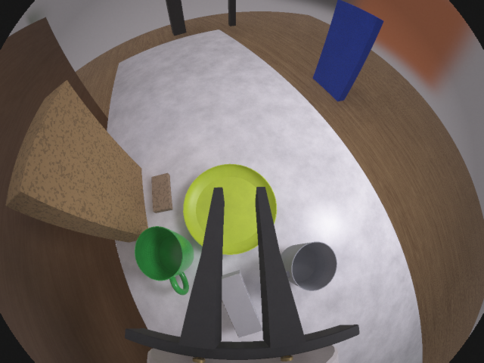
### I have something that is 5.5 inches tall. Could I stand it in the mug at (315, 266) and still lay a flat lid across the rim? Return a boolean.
False

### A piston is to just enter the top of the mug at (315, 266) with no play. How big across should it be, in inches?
2.7 inches.

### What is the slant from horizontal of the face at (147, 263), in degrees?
88 deg.

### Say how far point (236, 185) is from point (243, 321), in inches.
9.4 inches.

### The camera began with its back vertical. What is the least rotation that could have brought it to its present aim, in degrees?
67 deg.

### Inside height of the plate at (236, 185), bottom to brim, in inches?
0.7 inches.

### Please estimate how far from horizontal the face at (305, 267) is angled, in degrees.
0 deg.

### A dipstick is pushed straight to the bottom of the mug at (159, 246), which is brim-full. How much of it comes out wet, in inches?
3.0 inches.

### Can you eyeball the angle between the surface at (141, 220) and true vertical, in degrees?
0 deg.

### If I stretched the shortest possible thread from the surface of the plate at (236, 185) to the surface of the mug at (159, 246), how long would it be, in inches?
0.4 inches.

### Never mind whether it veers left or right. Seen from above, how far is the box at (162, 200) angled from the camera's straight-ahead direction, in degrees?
16 deg.

